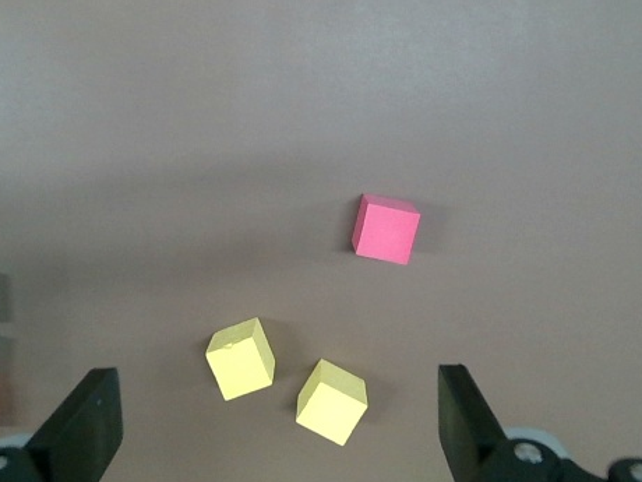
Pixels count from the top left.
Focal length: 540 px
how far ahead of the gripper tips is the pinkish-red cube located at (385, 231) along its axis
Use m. The remaining forward travel before the fingers are even with the pinkish-red cube located at (385, 231) is 0.423 m.
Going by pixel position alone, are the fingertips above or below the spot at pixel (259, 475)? The fingertips appear above the spot at pixel (259, 475) in the photo.
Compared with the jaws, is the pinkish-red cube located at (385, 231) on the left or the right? Horizontally, the pinkish-red cube located at (385, 231) is offset from the gripper to the right.
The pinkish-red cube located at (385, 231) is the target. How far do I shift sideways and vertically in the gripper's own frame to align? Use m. In the end effector's frame, pointing the fingers straight at the pinkish-red cube located at (385, 231) calls for a shift of 0.091 m right and 0.047 m down.
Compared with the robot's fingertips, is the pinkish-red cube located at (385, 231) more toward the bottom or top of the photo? The pinkish-red cube located at (385, 231) is nearer the top of the photo than the robot's fingertips.
